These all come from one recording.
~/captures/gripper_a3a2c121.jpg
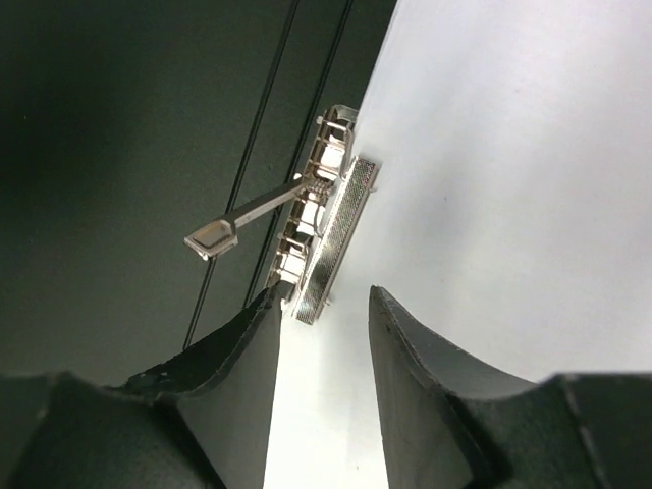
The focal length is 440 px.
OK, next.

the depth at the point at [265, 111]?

about 7.1 inches

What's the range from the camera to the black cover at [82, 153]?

about 7.8 inches

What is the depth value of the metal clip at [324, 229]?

about 7.2 inches

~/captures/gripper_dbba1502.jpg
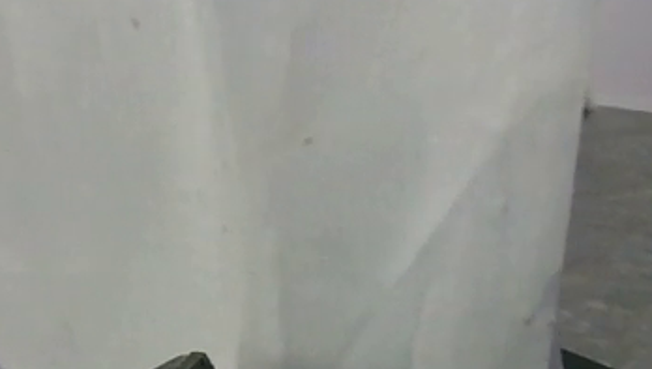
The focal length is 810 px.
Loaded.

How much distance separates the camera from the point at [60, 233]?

about 7.8 inches

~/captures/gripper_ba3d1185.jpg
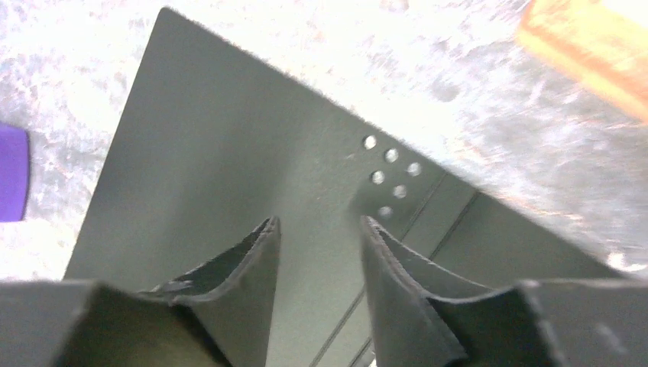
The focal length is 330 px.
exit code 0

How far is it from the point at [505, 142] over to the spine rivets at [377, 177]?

about 2.7 inches

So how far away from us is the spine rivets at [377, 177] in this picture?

about 7.7 inches

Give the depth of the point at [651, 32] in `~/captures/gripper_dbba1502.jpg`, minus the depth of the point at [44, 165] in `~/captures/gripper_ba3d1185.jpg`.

21.6 inches

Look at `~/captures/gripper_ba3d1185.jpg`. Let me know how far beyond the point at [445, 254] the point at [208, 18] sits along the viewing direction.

about 1.8 inches

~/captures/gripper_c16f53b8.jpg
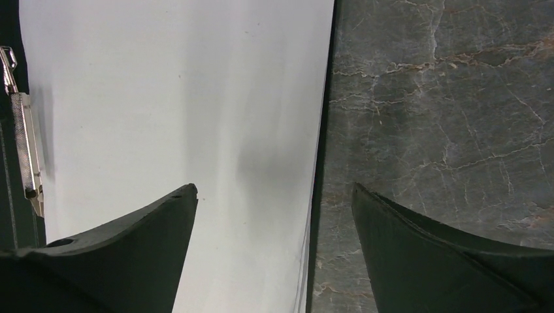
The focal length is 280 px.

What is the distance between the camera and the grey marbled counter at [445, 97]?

about 6.5 inches

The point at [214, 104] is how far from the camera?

about 7.4 inches

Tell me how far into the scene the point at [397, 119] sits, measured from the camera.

about 6.8 inches

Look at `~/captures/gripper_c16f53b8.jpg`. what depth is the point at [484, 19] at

about 6.1 inches

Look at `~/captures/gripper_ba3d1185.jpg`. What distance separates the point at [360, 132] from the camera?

about 7.7 inches

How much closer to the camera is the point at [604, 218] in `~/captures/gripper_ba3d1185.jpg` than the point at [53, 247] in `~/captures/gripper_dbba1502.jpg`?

1.8 inches

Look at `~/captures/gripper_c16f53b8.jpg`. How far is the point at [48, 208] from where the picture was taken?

about 9.0 inches

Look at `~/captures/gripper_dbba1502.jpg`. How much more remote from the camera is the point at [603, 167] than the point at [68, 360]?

about 24.7 inches

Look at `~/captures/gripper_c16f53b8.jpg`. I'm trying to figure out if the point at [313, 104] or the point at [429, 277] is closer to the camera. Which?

the point at [429, 277]

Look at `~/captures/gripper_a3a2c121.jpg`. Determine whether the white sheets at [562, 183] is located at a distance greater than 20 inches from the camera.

no

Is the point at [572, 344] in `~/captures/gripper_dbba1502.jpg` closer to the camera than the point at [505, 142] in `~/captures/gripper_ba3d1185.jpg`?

no

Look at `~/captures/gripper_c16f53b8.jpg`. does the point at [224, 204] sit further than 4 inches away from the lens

yes

